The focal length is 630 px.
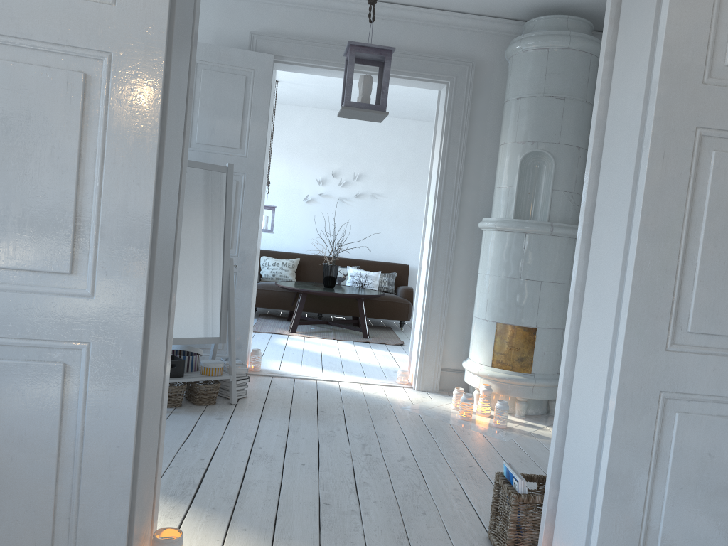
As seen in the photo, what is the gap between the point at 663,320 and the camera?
5.61 feet

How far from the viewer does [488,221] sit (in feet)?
14.5

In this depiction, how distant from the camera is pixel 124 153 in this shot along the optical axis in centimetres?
157

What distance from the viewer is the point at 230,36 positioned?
4.56m

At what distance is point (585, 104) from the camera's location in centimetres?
426

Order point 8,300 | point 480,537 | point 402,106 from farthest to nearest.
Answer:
point 402,106 → point 480,537 → point 8,300

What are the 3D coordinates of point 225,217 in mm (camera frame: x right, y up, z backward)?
(-877, 425, -3976)

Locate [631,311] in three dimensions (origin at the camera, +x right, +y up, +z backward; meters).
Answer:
(0.72, -0.07, -1.70)

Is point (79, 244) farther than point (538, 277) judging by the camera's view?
No

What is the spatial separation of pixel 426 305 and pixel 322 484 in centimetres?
220

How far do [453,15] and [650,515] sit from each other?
3.84 metres

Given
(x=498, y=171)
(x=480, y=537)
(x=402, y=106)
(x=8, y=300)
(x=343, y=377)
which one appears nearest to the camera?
(x=8, y=300)

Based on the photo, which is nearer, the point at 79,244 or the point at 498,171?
the point at 79,244

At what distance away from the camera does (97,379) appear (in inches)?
63.0

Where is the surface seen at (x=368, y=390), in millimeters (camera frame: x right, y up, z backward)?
(34, -783, -4653)

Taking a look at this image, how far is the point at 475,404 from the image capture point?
4.49 metres

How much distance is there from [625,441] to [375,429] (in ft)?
6.96

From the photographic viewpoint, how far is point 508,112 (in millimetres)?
4426

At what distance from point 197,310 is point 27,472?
232 cm

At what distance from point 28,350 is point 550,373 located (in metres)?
3.49

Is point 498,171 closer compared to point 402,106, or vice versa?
point 498,171

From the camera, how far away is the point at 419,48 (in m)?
4.67

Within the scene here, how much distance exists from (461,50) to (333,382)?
8.75 feet
